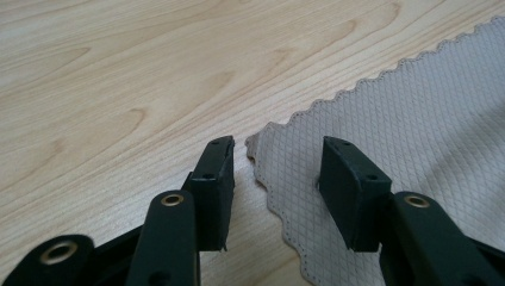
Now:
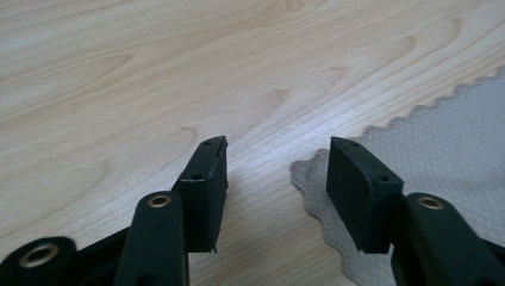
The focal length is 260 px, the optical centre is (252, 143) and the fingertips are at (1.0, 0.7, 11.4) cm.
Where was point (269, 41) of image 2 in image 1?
[220, 30]
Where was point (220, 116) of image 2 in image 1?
[169, 97]
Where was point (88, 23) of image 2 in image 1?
[52, 21]
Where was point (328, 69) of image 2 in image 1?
[272, 52]
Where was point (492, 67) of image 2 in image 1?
[427, 43]
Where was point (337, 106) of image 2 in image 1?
[280, 83]
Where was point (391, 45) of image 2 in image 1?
[333, 29]
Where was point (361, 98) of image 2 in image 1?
[303, 75]
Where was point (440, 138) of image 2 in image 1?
[382, 107]
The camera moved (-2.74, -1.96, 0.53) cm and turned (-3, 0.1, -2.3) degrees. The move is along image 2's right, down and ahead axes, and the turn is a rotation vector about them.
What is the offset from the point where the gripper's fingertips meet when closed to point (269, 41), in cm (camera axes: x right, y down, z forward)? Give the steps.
Match in image 1: (220, 30)
Lens distortion: small
Corrected for the turn = (220, 30) rotated by (3, -0.1, 2.3) degrees = (224, 12)
Disparity in x = 224 - 269 = -45 px
Pixels from centre = 224 - 252 = -28 px
Depth = (focal length * move right - pixels from centre * move ahead) / disparity = (260 * (-2.74) - (-28) * 0.53) / (-45) = (-712.4 - (-14.84)) / (-45) = -697.56 / (-45) = 15.5 cm
Right of the camera = (x - centre x) * depth / focal length = (269 - 252) * 15.5 / 260 = 1.0 cm
Down from the camera = (y - centre y) * depth / focal length = (41 - 143) * 15.5 / 260 = -6.1 cm
Offset = (right, down, depth) - fingertips = (1.0, -6.1, 15.5) - (1.0, 0.7, 11.4) = (0.0, -6.8, 4.1) cm
Would closing now pinch that exact spot? no
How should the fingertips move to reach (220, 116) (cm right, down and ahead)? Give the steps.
Match in image 1: (169, 97)
Lens distortion: small
Corrected for the turn = (169, 97) rotated by (3, -0.1, 2.3) degrees = (170, 79)
Disparity in x = 170 - 220 = -50 px
Pixels from centre = 170 - 252 = -82 px
Depth = (focal length * move right - pixels from centre * move ahead) / disparity = (260 * (-2.74) - (-82) * 0.53) / (-50) = (-712.4 - (-43.46)) / (-50) = -668.94 / (-50) = 13.4 cm
Right of the camera = (x - centre x) * depth / focal length = (220 - 252) * 13.4 / 260 = -1.6 cm
Down from the camera = (y - centre y) * depth / focal length = (116 - 143) * 13.4 / 260 = -1.4 cm
Offset = (right, down, depth) - fingertips = (-1.6, -1.4, 13.4) - (1.0, 0.7, 11.4) = (-2.6, -2.1, 2.0) cm
Would closing now pinch that exact spot? no
